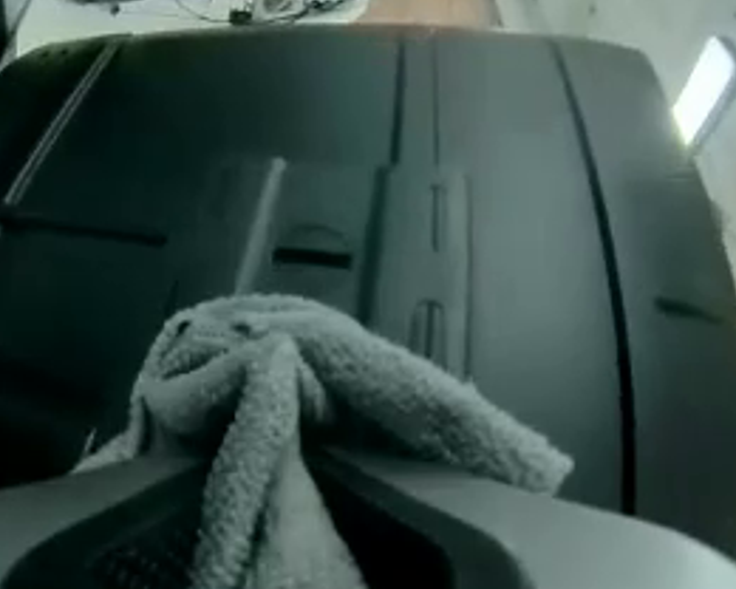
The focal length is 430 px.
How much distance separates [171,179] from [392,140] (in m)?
0.17

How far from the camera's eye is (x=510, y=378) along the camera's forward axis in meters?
0.23

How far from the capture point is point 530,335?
0.789 ft

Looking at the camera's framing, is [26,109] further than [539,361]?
Yes

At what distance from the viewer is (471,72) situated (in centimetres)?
33.5

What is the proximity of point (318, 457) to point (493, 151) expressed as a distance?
261 millimetres

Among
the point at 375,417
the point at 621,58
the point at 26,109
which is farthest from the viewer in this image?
the point at 621,58

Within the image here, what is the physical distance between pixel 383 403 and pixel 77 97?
1.315 ft

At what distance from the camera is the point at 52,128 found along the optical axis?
29.5 cm

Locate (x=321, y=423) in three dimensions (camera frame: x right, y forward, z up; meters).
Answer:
(-0.011, 0.105, -0.032)

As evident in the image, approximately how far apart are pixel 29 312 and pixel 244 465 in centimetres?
24.0

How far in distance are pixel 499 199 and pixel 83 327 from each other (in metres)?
0.28

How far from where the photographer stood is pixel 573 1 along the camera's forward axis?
2766mm

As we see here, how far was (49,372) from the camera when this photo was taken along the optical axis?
213 millimetres

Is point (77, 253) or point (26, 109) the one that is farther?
point (26, 109)

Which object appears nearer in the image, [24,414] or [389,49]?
[24,414]

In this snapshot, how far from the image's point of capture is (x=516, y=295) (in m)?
0.25

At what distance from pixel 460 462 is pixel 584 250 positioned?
0.22 metres

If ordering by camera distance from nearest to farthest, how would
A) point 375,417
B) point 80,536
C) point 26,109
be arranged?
point 80,536 → point 375,417 → point 26,109

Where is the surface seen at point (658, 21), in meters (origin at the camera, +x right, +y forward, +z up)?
(1.667, 1.884, 1.388)

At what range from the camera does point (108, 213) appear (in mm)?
263

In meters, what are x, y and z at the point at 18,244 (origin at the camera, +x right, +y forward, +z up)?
(-0.254, 0.246, 0.028)

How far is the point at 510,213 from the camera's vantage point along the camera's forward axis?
0.896 feet
